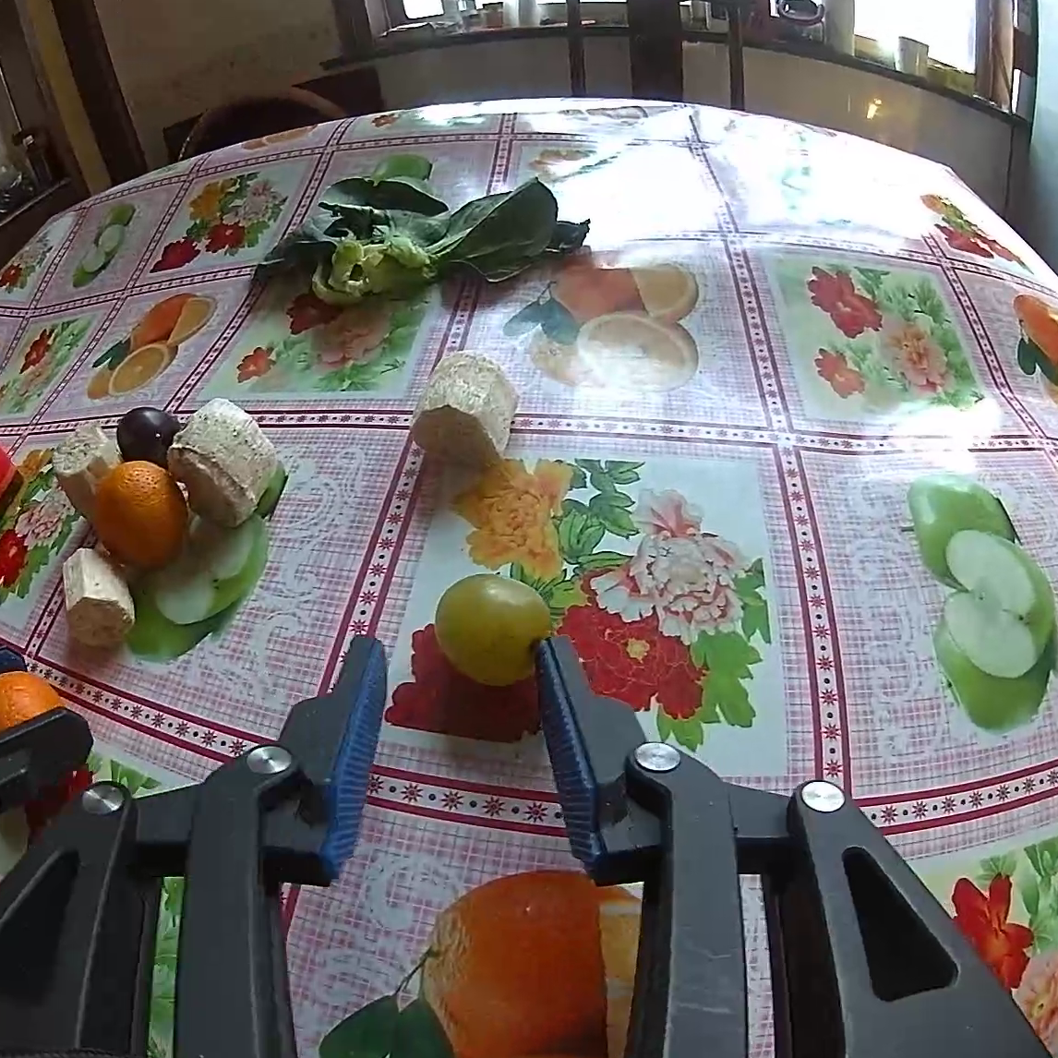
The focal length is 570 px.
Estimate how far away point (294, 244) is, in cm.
26.5
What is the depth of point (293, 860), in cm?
6.4
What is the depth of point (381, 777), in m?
0.12
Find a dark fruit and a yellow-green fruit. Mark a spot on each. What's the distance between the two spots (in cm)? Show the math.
Dark fruit: at (147, 430), depth ≈ 18.9 cm
Yellow-green fruit: at (490, 621), depth ≈ 12.2 cm
Difference across the image ≈ 13.4 cm
Depth difference = 18.9 − 12.2 = 6.7 cm
Straight-line distance = √(difference across the image² + depth difference²) = √(13.4² + 6.7²) = 15.0 cm
